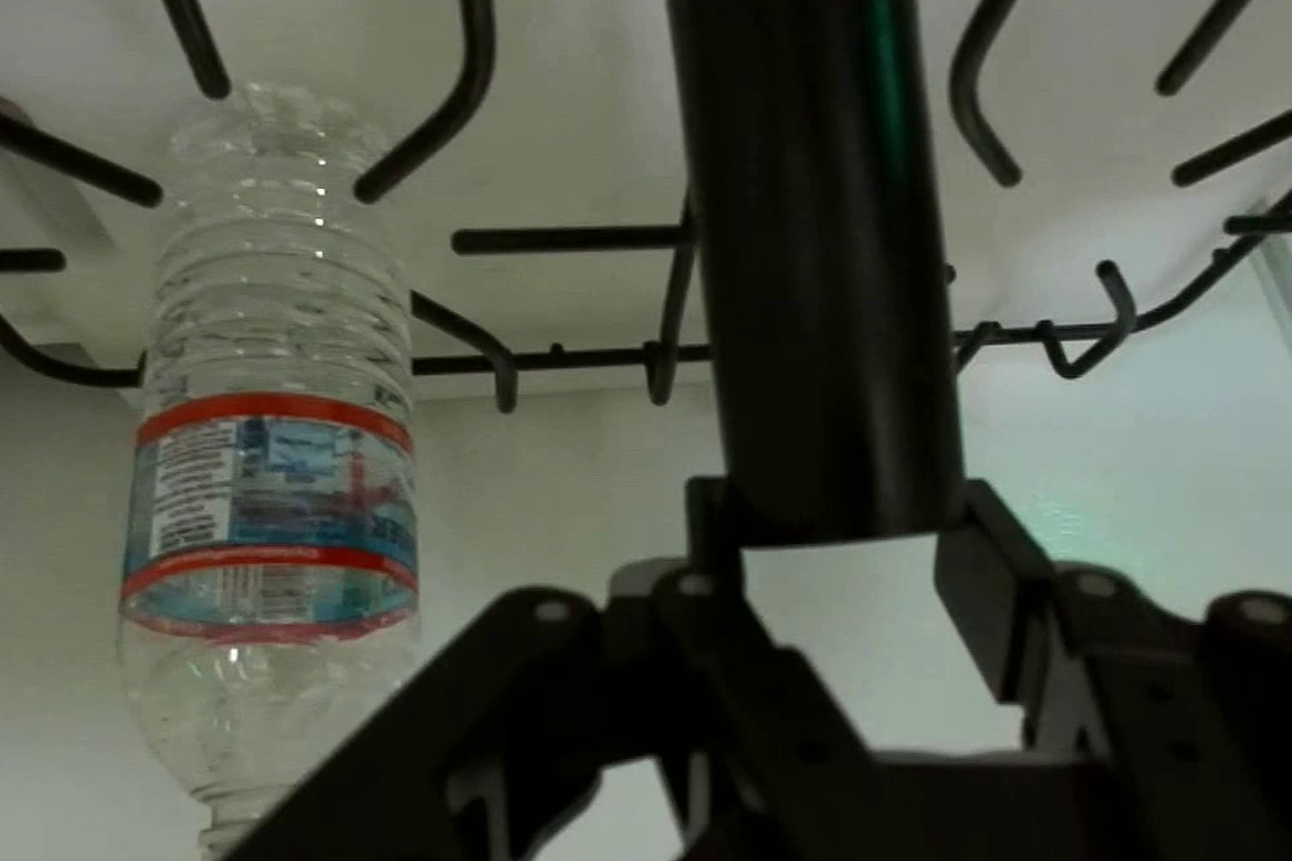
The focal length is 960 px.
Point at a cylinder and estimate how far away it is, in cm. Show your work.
Location: (813, 186)
Edge pixels: (701, 261), (939, 234)
Span in the image = √((939 - 701)² + (261 - 234)²) = 240 px
Actual span ≈ 3.7 cm
Distance from the camera = focal length · actual span / span in the image = 960 · 3.7 / 240 = 14.8 cm
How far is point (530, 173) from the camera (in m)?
0.30
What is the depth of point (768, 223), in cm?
14.4
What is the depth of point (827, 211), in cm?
14.2
